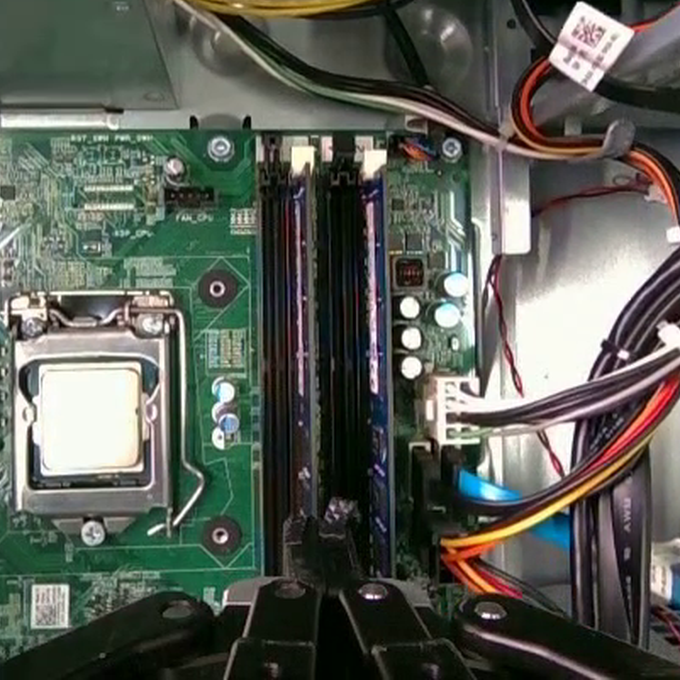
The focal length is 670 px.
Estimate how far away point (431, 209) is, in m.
0.213
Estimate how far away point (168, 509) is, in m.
0.202
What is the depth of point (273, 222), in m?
0.206
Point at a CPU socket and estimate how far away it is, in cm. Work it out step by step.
Pixel: (99, 384)
Edges: (96, 292), (96, 518)
Apparent size = 518 - 292 = 226 px
Physical size ≈ 6.7 cm
Distance = focal length * physical size / apparent size = 670 * 6.7 / 226 = 19.9 cm
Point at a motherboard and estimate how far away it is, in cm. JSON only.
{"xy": [53, 370], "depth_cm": 19.8}
